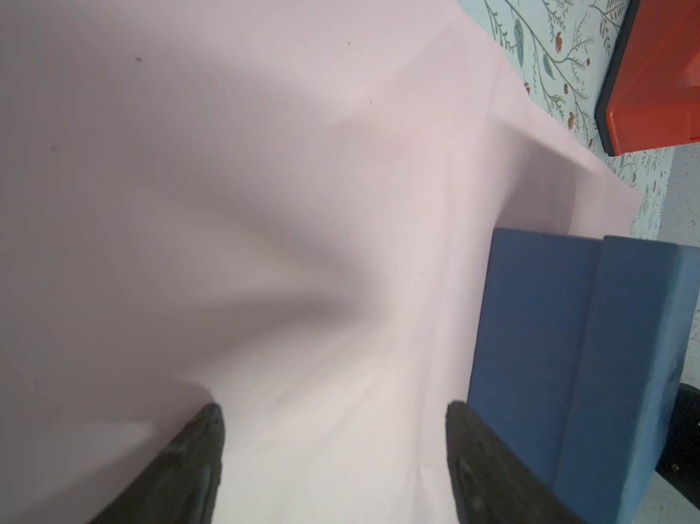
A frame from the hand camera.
left/right + up/down from the gripper's centerline to the paper at <228, 157>
Answer: left: 2.9 cm; up: 6.7 cm
Find the distance between the paper at <228, 157> and the camera.
Answer: ~8.8 cm
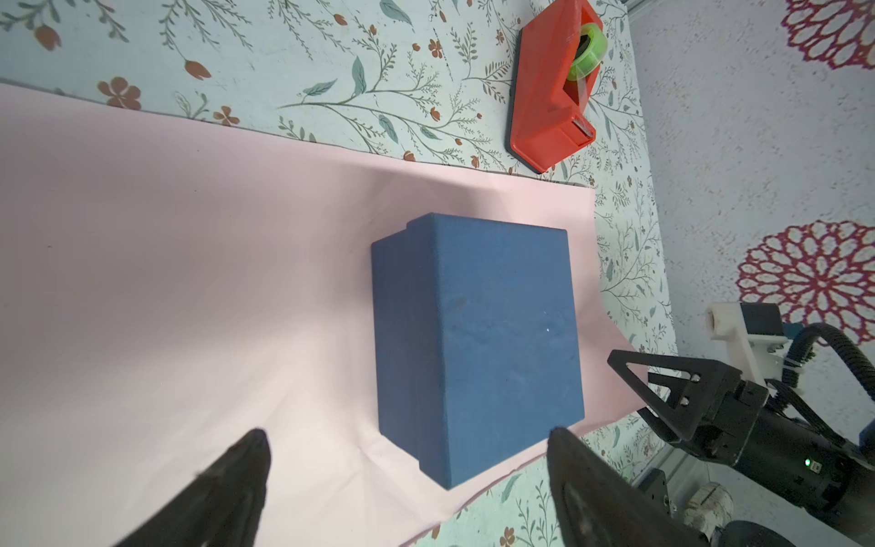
left/right + up/down from the gripper's centerline to the red tape dispenser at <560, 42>
Answer: right: 15.1 cm; up: 14.1 cm
Find the distance between the matte navy cuboid gift box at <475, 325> and the camera.
Answer: ~16.9 cm
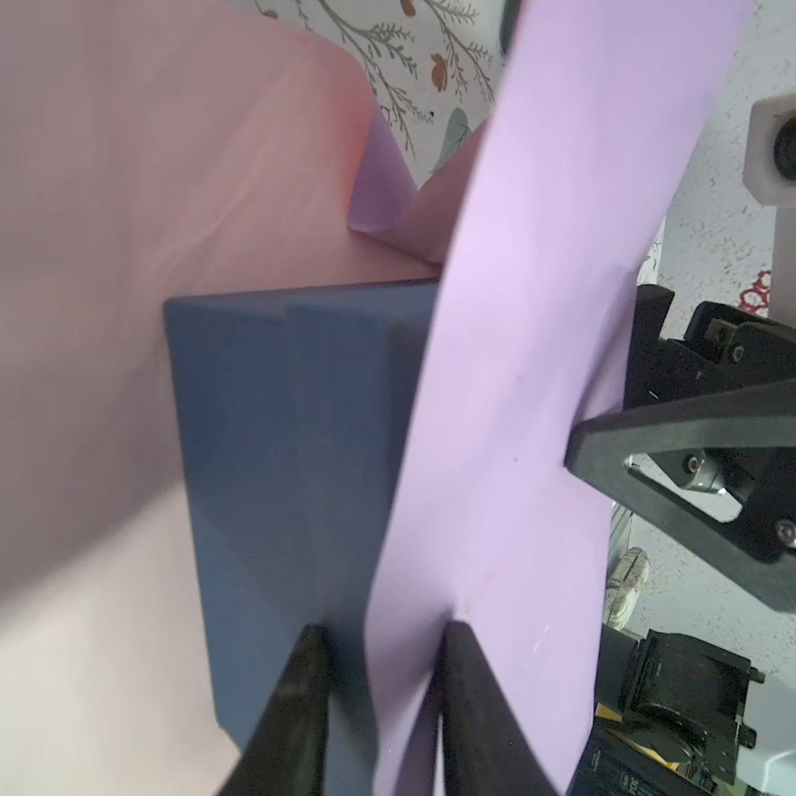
left/right + up/down from the gripper's centerline to the paper at <614, 42>
Answer: right: 3.2 cm; up: 10.1 cm
Find the distance between the paper at <614, 42> and the camera.
Answer: ~6.1 cm
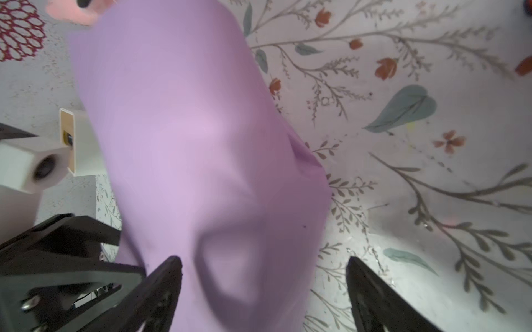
left/right + up/down from the gripper's centerline to the lilac paper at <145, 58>
Answer: left: 4.4 cm; up: 8.9 cm
Find the distance between the lilac paper and the camera.
Answer: ~7.0 cm
